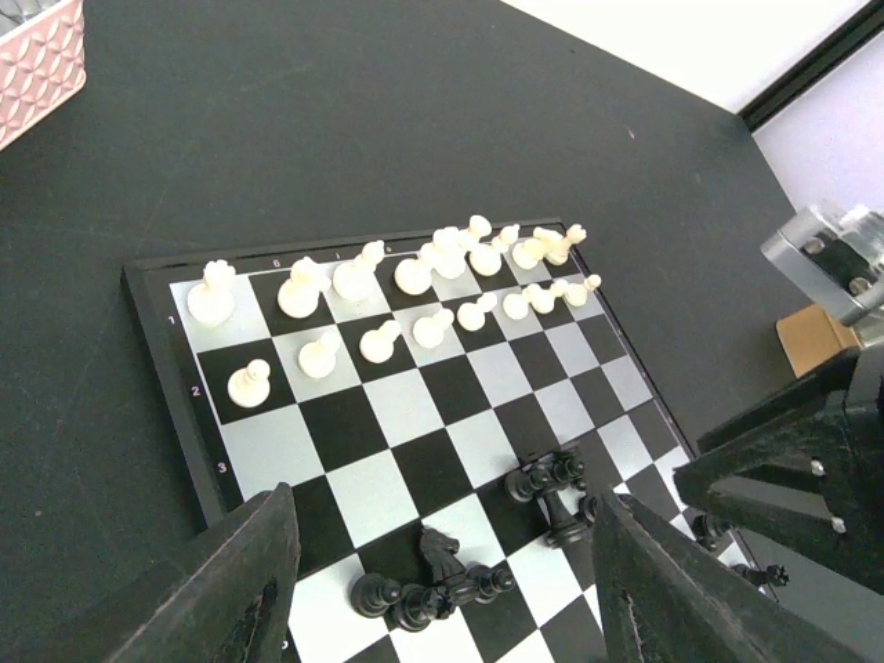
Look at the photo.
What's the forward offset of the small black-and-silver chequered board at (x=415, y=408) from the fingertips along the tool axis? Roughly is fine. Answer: 14 cm.
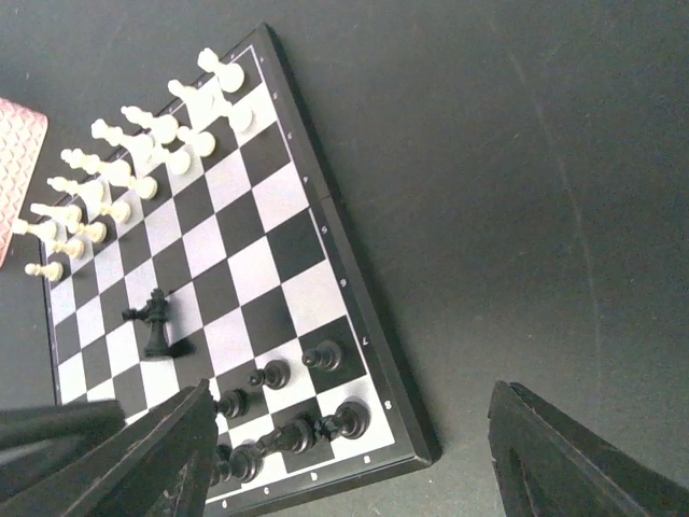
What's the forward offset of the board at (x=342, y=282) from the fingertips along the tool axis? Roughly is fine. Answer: 12 cm.
